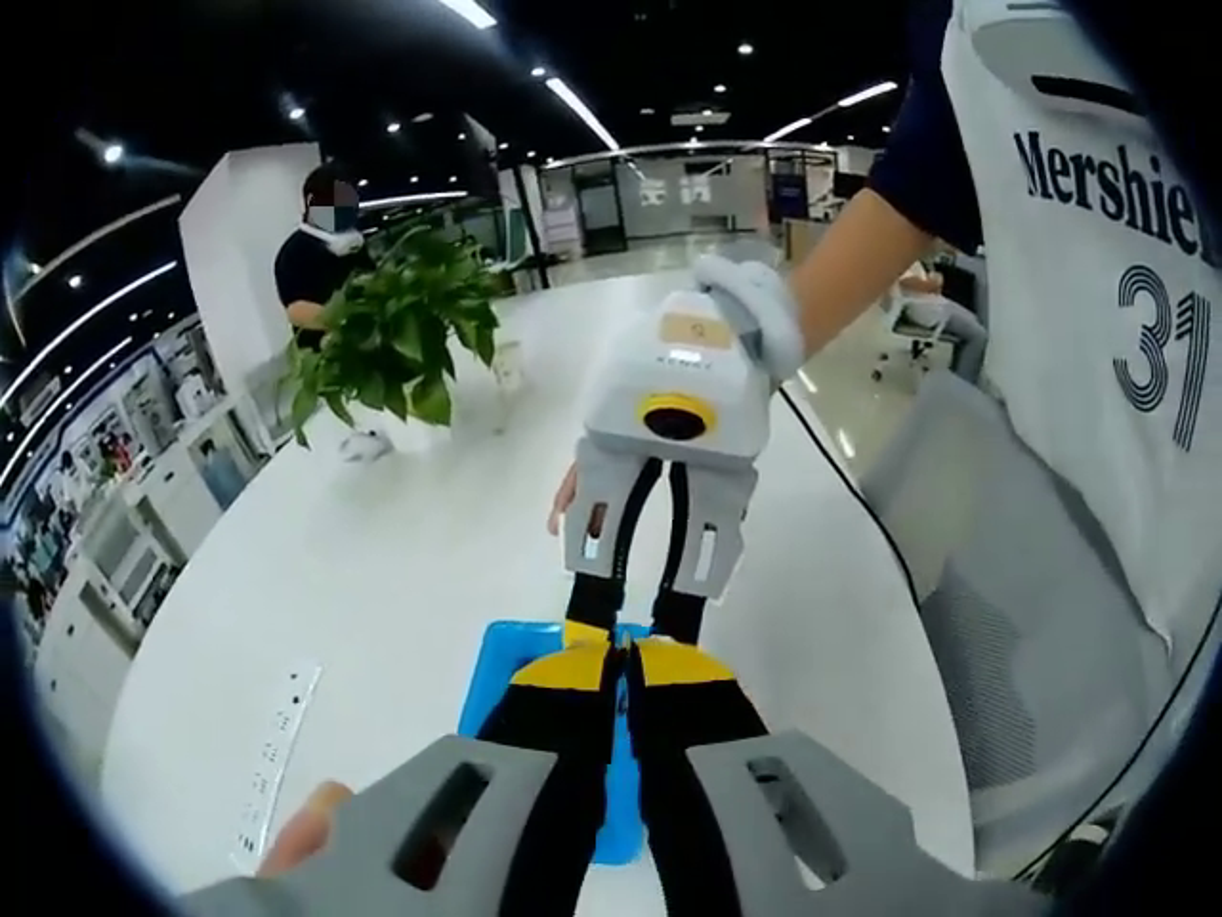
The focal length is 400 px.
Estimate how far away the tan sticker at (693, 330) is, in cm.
14.2
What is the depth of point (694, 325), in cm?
13.6
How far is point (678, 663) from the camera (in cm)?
9.3
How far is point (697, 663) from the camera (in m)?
0.092
